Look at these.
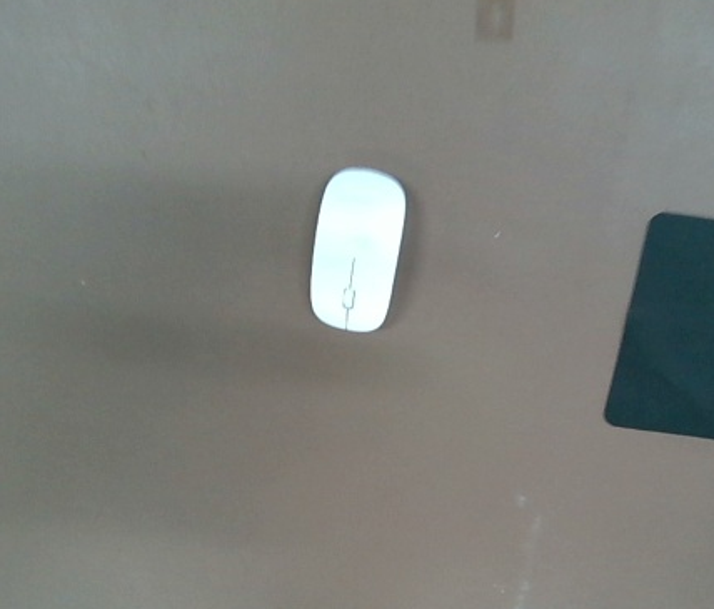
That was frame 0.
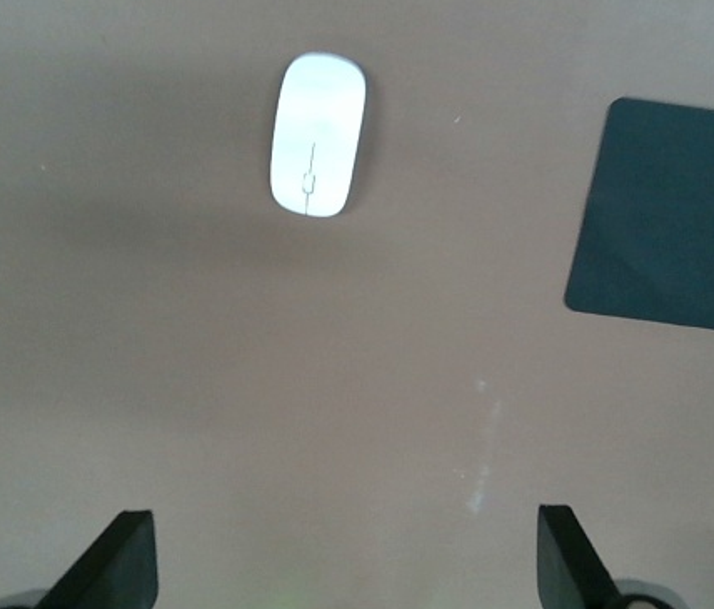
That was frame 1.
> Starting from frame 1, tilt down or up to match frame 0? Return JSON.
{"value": "up"}
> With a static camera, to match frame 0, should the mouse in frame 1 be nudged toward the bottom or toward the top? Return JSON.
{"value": "toward the bottom"}
